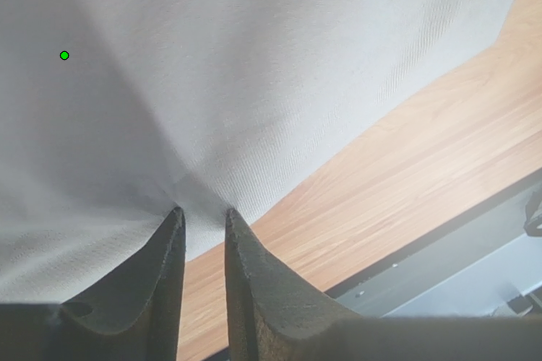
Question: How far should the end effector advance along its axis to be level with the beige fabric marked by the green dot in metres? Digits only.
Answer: 0.018

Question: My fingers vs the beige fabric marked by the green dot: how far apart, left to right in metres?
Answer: left: 0.037

